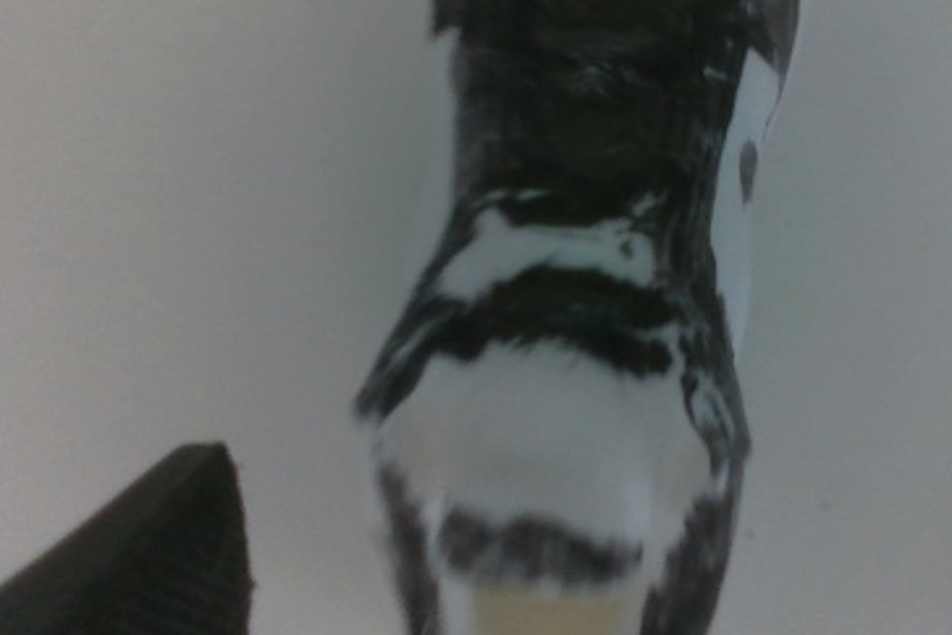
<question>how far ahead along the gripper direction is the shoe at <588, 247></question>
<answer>3.6 cm.</answer>
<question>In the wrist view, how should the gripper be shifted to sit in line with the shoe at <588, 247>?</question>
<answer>Left: 0.2 cm, up: 1.6 cm.</answer>
